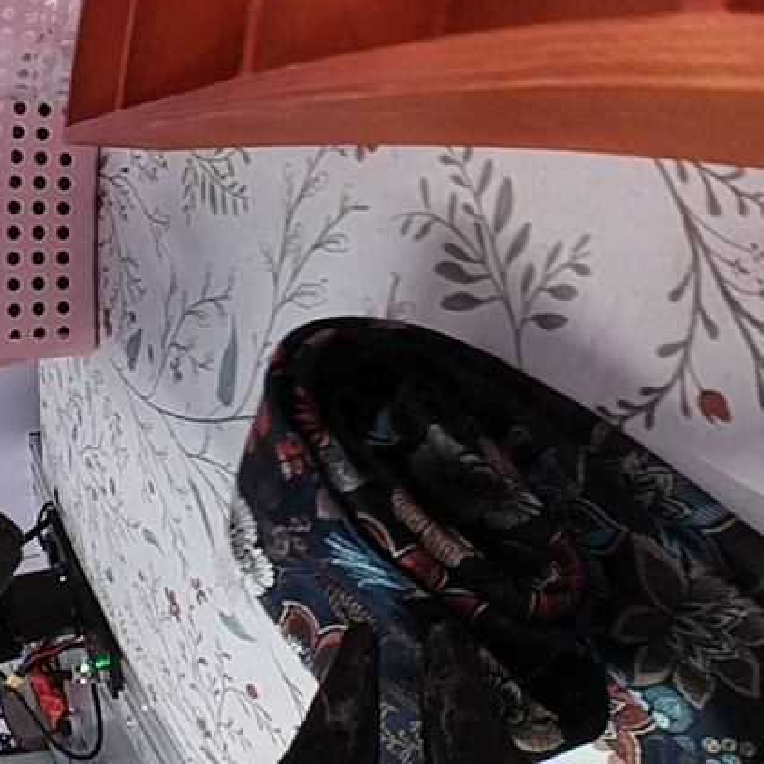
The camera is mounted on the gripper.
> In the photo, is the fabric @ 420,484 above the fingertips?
Yes.
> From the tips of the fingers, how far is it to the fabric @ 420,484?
The fingertips are 2.8 cm from the fabric @ 420,484.
